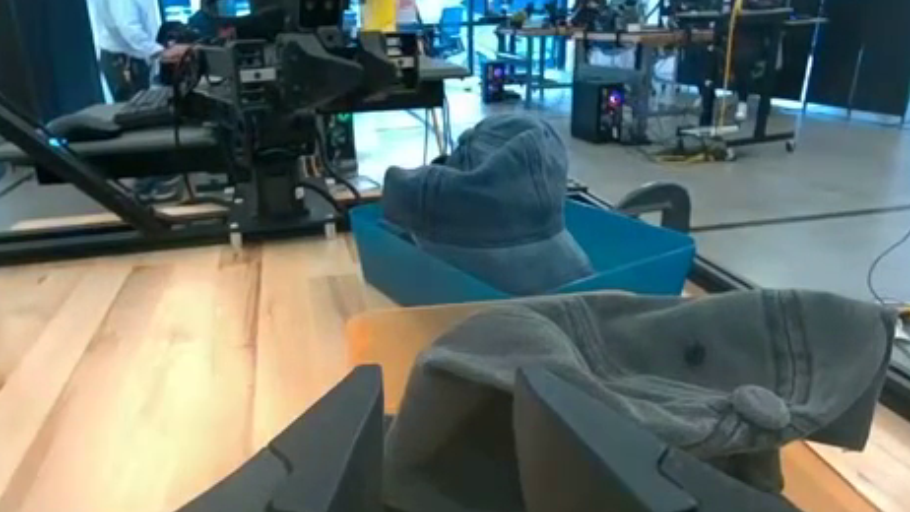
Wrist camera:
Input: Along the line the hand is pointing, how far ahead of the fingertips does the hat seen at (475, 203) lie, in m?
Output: 0.367 m.
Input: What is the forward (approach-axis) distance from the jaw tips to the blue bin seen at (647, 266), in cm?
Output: 33.6 cm.
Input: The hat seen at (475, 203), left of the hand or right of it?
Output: Right.
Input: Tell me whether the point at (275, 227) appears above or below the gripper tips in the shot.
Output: Above.
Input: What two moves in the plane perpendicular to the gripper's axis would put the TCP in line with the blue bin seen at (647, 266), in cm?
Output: Right: 16.8 cm, down: 9.3 cm.
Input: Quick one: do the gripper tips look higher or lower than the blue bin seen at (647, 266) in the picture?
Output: Lower.
